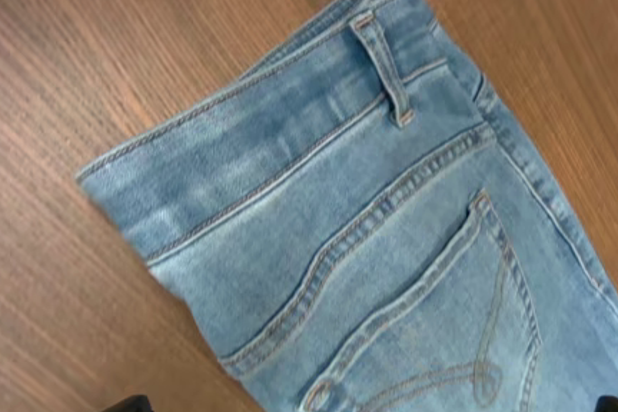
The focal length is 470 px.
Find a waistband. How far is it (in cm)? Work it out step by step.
Position in the image: (178, 180)
Edge pixels: (241, 76), (300, 164)
Span in the image = sqrt((300 - 241)^2 + (164 - 76)^2) = 106 px
True span ≈ 4.7 cm
Distance = focal length * true span / span in the image = 470 * 4.7 / 106 = 20.8 cm
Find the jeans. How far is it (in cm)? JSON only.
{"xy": [339, 205], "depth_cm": 23.7}
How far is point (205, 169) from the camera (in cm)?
20.4
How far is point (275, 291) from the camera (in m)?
0.221
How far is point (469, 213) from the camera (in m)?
0.278
